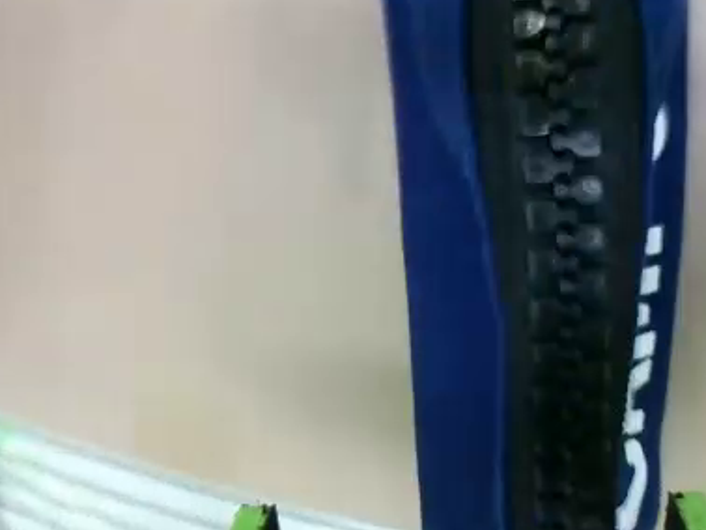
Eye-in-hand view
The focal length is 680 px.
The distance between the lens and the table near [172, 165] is 0.221 metres.
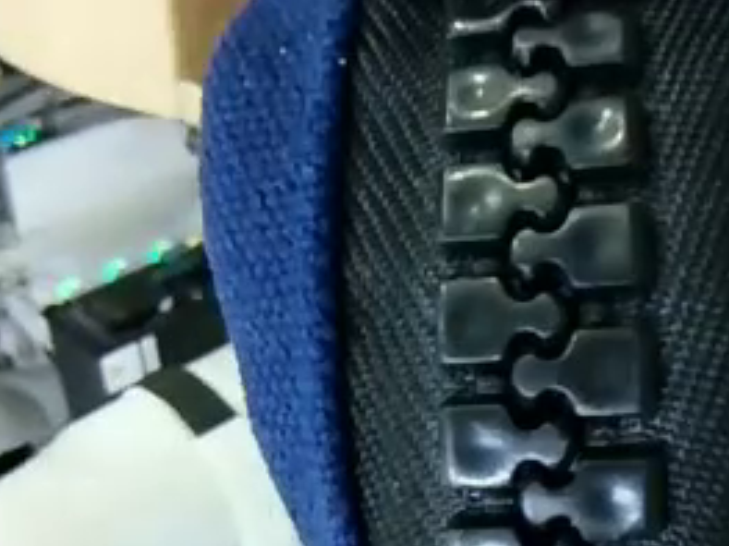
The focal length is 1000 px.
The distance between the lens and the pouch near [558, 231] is 0.061 metres.
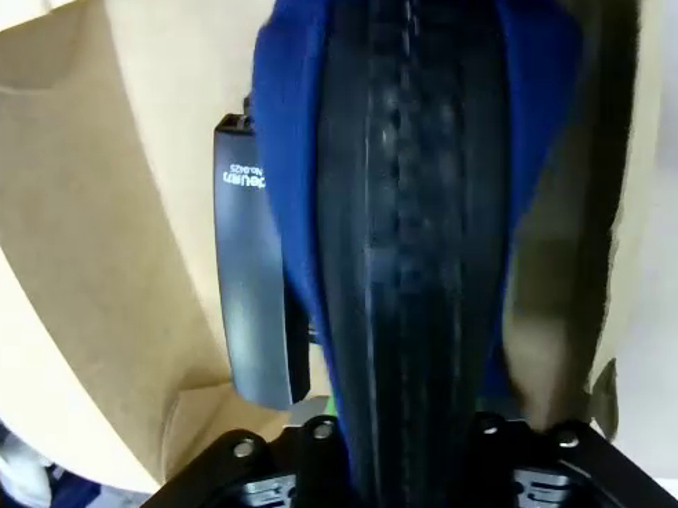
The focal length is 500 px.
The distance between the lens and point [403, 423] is 0.079 metres.
